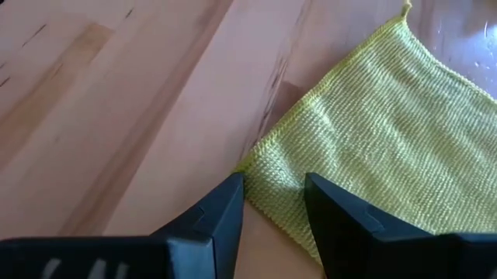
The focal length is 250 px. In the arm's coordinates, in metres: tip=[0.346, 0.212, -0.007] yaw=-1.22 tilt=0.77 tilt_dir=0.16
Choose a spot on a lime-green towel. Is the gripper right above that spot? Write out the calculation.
Lime-green towel: pixel (389, 129)
Going straight down, the gripper lands at: (277, 183)
Error right in the image ≈ 0.061 m
Error up in the image ≈ 0.031 m
Image right, in the arm's axes = (cos(yaw), sin(yaw)) = (cos(-1.22), sin(-1.22)) = (0.344, -0.939)
Image up, in the arm's axes = (-sin(yaw), cos(yaw)) = (0.939, 0.344)
Move = error right × image right + error up × image up = 0.061 × (0.344, -0.939) + 0.031 × (0.939, 0.344) = (0.050, -0.047) m
Goal = tip + move = (0.346, 0.212) + (0.050, -0.047) = (0.396, 0.165) m
Length of the move = √(0.050² + (-0.047)²) = 0.069 m
Lined up (within 0.02 m)? 0.069 ≥ 0.02, so no
